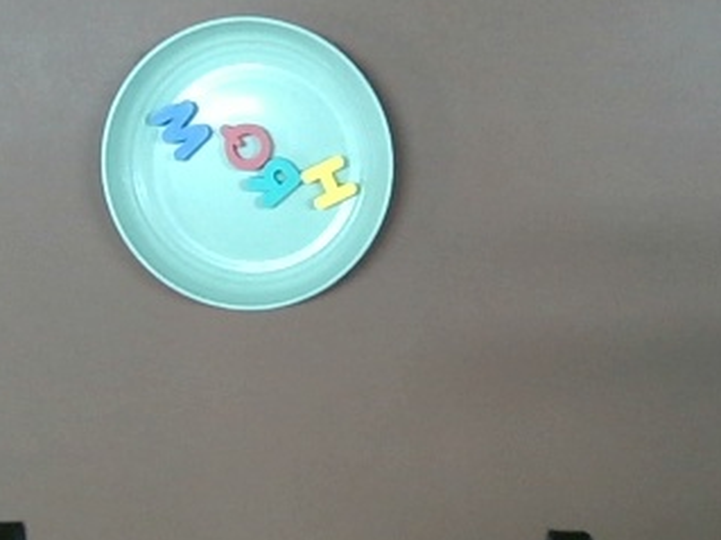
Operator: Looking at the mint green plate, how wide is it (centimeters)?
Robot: approximately 19.9 centimetres
